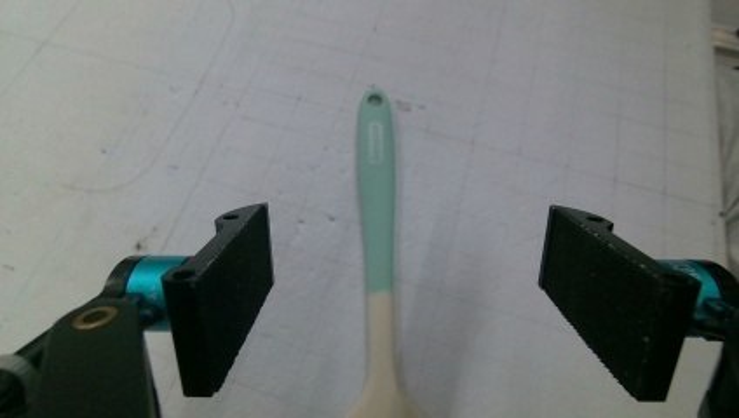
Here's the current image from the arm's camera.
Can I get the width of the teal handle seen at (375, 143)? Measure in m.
0.016 m.
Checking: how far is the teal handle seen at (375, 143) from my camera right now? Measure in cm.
19.5 cm.
